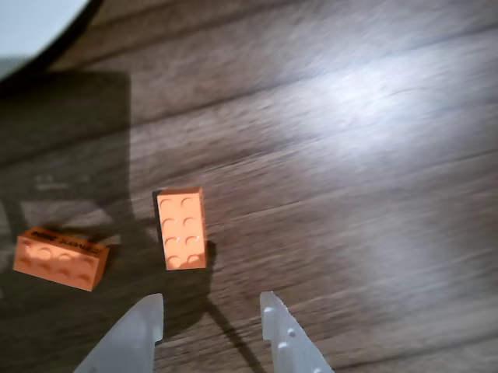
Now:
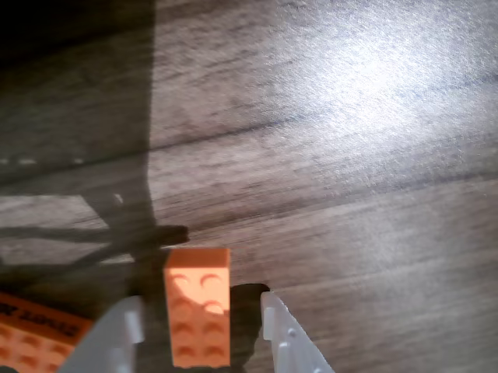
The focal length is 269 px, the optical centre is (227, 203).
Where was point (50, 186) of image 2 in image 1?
[81, 150]
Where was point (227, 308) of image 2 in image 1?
[200, 222]
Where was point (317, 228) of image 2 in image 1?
[259, 169]
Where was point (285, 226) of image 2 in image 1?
[238, 169]
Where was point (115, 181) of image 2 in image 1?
[123, 145]
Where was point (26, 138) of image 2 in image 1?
[65, 120]
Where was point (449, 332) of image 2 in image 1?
[367, 244]
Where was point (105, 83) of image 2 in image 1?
[116, 82]
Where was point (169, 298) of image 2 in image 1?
[161, 216]
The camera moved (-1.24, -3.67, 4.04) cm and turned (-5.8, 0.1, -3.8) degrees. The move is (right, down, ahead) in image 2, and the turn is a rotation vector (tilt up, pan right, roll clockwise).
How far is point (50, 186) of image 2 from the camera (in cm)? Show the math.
Same point in image 1: (81, 150)
Lens distortion: small
With the camera's turn undone = (81, 150) rotated by (5.8, -0.1, 3.8) degrees = (81, 111)
Disparity in y = 111 - 186 = -75 px
Pixels from centre = 111 - 203 = -92 px
Depth = (focal length * move down - pixels from centre * move ahead) / disparity = (269 * (-3.67) - (-92) * 4.04) / (-75) = (-987.23 - (-371.68)) / (-75) = -615.55 / (-75) = 8.2 cm
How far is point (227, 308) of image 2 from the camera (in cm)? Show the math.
Same point in image 1: (200, 222)
Lens distortion: small
With the camera's turn undone = (200, 222) rotated by (5.8, -0.1, 3.8) degrees = (199, 193)
Disparity in y = 193 - 308 = -115 px
Pixels from centre = 193 - 203 = -10 px
Depth = (focal length * move down - pixels from centre * move ahead) / disparity = (269 * (-3.67) - (-10) * 4.04) / (-115) = (-987.23 - (-40.4)) / (-115) = -946.83 / (-115) = 8.2 cm
